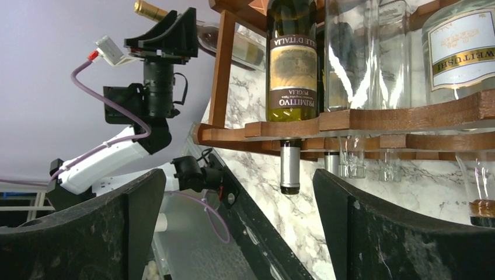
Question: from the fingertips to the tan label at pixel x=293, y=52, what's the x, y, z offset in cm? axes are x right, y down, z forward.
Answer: (6.5, -13.9, 19.3)

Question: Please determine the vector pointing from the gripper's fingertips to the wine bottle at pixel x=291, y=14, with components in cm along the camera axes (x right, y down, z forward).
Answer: (6.5, -19.7, 20.4)

